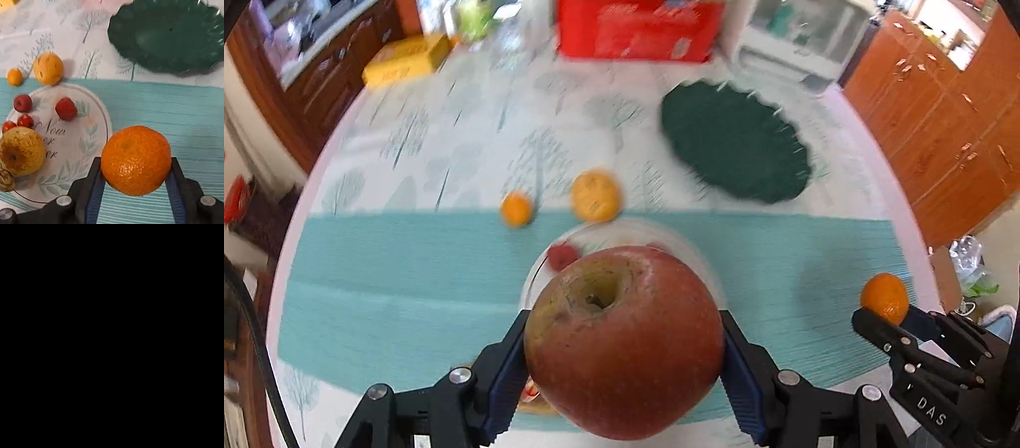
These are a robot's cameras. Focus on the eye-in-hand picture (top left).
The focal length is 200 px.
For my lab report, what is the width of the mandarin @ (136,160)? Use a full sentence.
The physical width of the mandarin @ (136,160) comes out to 3.8cm.

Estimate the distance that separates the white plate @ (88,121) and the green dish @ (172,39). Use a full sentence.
Measured in 3D, the distance from the white plate @ (88,121) to the green dish @ (172,39) is 20.6cm.

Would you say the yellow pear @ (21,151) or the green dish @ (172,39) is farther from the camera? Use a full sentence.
Seen from the camera, of the yellow pear @ (21,151) and the green dish @ (172,39) the further one is the green dish.

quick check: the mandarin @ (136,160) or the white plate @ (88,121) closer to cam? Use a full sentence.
Looking at the mandarin @ (136,160) and the white plate @ (88,121), the camera sits closer to the mandarin.

